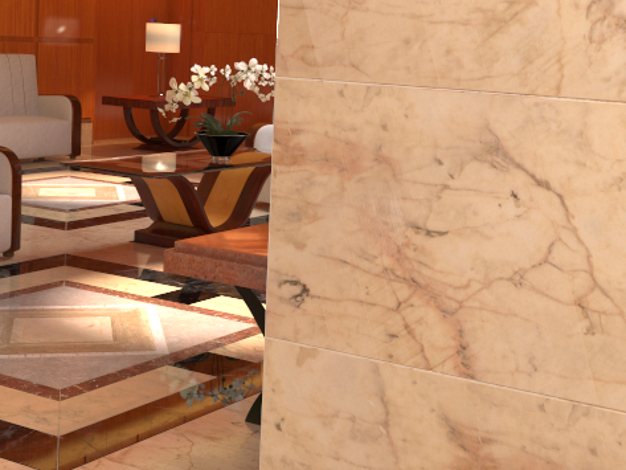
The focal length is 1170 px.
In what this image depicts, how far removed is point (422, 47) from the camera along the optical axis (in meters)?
2.42

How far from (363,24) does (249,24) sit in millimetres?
11422

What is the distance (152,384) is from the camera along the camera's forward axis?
14.3ft

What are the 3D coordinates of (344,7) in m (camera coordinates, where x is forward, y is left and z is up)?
(2.51, -0.07, 0.49)

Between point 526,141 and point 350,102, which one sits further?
point 350,102

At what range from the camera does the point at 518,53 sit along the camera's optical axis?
2303 millimetres

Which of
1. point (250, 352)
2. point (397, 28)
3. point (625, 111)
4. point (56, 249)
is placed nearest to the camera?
point (625, 111)

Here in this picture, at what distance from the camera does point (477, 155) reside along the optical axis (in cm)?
238

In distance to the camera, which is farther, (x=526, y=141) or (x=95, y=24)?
(x=95, y=24)

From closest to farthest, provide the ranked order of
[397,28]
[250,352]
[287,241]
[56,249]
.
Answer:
[397,28]
[287,241]
[250,352]
[56,249]

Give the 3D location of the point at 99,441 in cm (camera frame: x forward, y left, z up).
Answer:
(378, 66, -63)

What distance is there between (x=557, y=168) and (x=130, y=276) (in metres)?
4.10

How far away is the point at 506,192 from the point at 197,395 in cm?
215

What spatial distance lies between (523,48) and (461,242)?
424mm

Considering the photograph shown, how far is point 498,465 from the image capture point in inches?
96.4

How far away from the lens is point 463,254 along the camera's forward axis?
7.97ft

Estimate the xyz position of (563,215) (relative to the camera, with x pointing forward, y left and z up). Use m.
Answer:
(2.30, -0.49, 0.04)

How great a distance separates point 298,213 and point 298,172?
9 centimetres

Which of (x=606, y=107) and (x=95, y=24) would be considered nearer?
(x=606, y=107)

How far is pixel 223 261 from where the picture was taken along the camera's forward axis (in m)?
3.71

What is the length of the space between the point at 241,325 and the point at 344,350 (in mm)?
2632

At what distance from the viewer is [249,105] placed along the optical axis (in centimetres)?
1393

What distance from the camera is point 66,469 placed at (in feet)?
11.6
